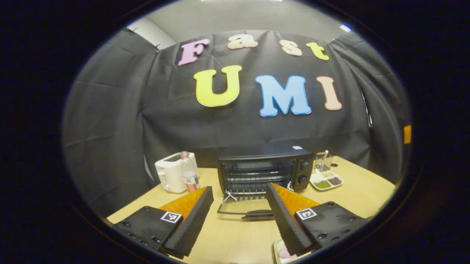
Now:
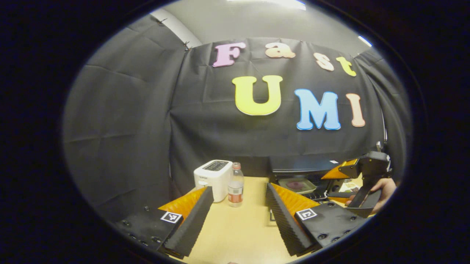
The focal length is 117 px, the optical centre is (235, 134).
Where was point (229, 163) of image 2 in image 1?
[189, 155]
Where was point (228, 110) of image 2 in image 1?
[191, 105]
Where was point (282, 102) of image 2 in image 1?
[242, 91]
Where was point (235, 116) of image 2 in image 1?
[198, 109]
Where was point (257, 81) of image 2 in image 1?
[216, 73]
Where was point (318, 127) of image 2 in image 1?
[285, 112]
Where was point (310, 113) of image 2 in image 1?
[274, 99]
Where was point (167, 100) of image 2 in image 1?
[138, 101]
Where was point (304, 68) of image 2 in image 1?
[267, 55]
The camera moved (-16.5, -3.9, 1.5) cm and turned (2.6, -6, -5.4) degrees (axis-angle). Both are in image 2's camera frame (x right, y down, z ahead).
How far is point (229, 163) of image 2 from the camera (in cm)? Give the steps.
Match in image 1: (189, 155)
Lens distortion: too large to triangulate
Depth ≈ 58.9 cm
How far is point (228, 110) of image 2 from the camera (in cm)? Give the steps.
Match in image 1: (191, 105)
Lens distortion: too large to triangulate
Depth ≈ 77.3 cm
